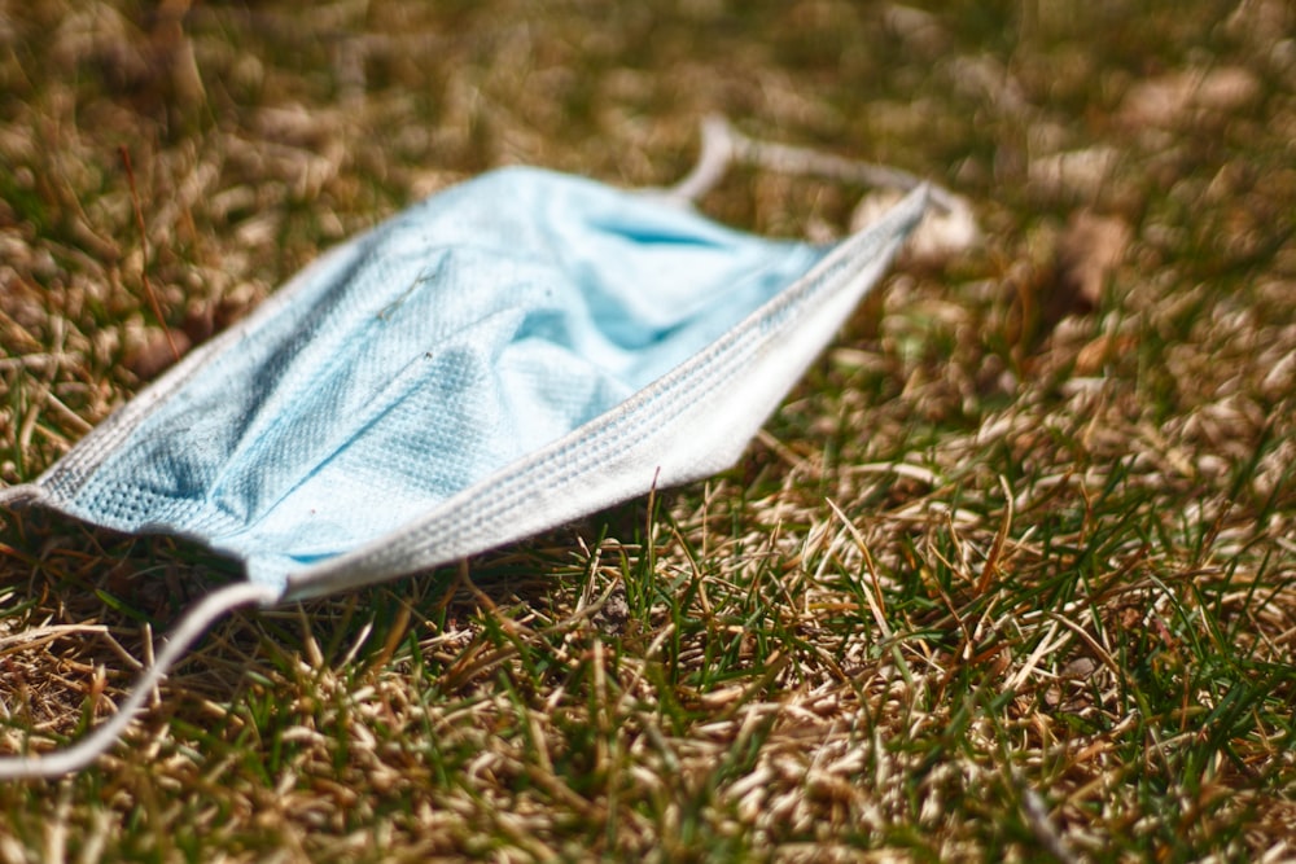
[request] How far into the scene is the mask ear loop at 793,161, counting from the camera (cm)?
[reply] 42.1 centimetres
